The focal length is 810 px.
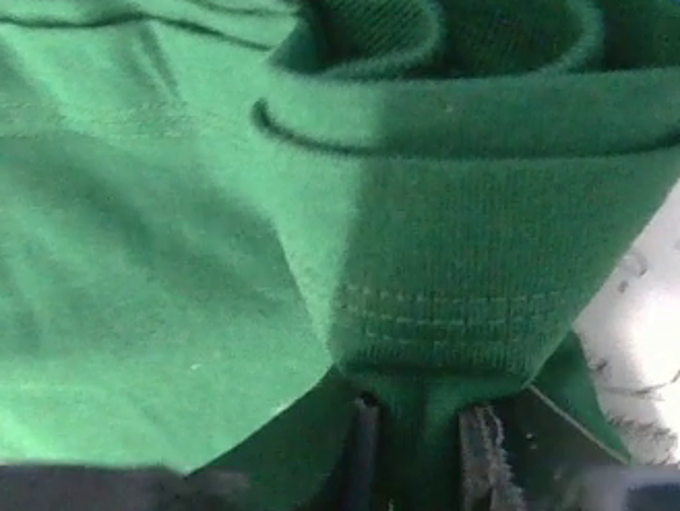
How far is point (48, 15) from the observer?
158mm

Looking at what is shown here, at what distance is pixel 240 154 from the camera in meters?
0.154

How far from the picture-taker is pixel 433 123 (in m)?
0.093

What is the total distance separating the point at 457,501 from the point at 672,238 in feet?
0.212

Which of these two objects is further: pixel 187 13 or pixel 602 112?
pixel 187 13

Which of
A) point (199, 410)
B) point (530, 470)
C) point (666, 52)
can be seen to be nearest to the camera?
point (530, 470)

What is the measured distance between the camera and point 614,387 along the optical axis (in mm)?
160

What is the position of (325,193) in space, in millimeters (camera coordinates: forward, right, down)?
(101, -2, -8)

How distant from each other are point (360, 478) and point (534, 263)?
1.38 inches

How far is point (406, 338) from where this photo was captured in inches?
4.13

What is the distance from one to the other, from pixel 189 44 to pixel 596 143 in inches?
3.18

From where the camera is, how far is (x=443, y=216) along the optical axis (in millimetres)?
97

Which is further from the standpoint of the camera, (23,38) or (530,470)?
(23,38)

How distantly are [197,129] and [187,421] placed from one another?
0.223ft

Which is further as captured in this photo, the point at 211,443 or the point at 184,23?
the point at 211,443

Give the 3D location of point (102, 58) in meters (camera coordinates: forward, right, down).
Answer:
(0.157, -0.044, -0.037)

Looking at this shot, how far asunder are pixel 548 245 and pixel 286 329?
7.9 centimetres

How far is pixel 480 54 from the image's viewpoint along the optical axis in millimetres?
111

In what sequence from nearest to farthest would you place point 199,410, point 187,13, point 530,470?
point 530,470 < point 187,13 < point 199,410

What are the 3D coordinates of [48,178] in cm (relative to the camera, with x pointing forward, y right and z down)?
(17.1, -5.9, -1.6)

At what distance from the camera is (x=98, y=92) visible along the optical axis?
6.32 inches

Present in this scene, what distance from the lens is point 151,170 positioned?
0.166 meters

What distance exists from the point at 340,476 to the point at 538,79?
48mm
